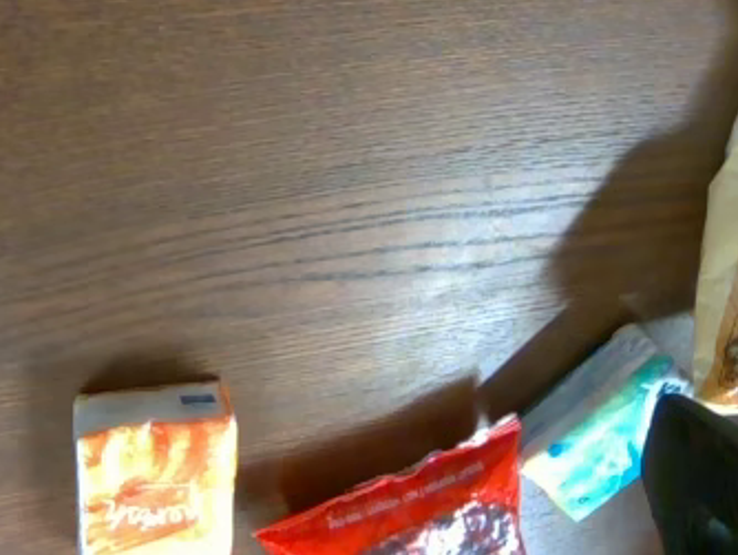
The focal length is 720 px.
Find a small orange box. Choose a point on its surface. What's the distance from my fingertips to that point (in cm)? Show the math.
Where the fingertips would meet: at (295, 439), depth ~ 9.5 cm
Small orange box: at (157, 476), depth ~ 24.2 cm
Ahead = object depth - fingertip depth = 24.2 - 9.5 = 14.7 cm
Right of the fingertips ~ -4.8 cm
Down from the fingertips ~ 6.5 cm
Distance = sqrt(ahead**2 + right**2 + down**2) = sqrt(14.7**2 + (-4.8)**2 + 6.5**2) = 16.8 cm
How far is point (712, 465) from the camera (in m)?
0.080
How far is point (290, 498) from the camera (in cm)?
29.3
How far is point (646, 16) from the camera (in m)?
0.257
